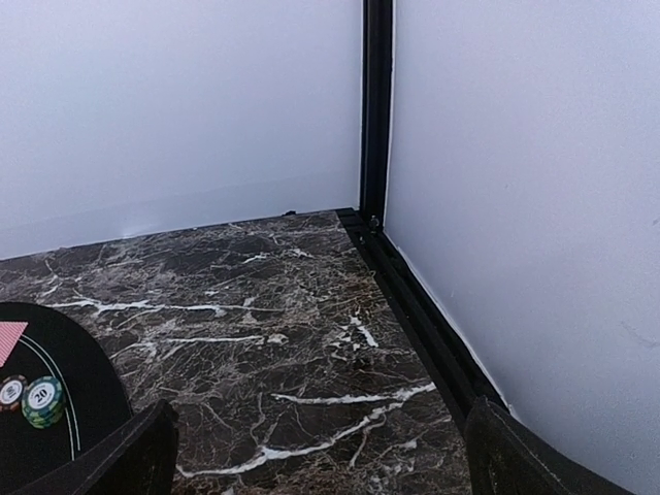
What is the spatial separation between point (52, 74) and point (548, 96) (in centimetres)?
50.9

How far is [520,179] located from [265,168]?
32.2 centimetres

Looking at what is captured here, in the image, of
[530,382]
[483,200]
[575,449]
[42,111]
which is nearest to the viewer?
[575,449]

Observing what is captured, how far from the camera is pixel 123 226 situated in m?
0.445

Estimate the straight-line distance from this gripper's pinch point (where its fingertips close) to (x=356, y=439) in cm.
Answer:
13.1

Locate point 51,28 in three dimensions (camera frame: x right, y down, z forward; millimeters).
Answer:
(-324, -264, 281)

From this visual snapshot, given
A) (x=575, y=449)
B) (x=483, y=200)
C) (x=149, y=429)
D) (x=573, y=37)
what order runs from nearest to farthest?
(x=149, y=429) → (x=573, y=37) → (x=575, y=449) → (x=483, y=200)

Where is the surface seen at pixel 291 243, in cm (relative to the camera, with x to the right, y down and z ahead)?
(-3.3, -0.5, 40.5)

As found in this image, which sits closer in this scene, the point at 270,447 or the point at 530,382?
the point at 270,447

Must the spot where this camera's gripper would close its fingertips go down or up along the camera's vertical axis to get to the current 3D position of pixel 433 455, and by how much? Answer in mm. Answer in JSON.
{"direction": "down", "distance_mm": 78}

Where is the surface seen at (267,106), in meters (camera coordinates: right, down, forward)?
(-0.065, -0.175, 0.411)

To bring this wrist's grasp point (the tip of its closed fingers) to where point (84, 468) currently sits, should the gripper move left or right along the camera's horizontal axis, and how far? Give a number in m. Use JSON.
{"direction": "left", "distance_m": 0.051}

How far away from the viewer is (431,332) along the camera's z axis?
0.283 metres

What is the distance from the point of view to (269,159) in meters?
0.451

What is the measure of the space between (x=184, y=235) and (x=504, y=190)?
36.5cm

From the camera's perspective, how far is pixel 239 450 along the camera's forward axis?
0.640 ft

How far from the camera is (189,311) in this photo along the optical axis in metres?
0.307

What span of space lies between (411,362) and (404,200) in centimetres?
21.9

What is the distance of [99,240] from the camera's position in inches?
17.58

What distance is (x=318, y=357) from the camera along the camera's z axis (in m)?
0.264

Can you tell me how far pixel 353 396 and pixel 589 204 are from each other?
0.652ft

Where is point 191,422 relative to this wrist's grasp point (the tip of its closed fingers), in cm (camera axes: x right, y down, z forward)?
(-8.9, 6.7, 11.7)

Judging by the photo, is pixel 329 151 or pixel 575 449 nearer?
pixel 575 449

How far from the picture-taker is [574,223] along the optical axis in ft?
0.589

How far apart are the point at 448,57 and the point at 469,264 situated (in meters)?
0.190

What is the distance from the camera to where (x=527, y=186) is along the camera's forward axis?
0.715 ft

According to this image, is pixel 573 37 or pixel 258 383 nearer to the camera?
pixel 573 37
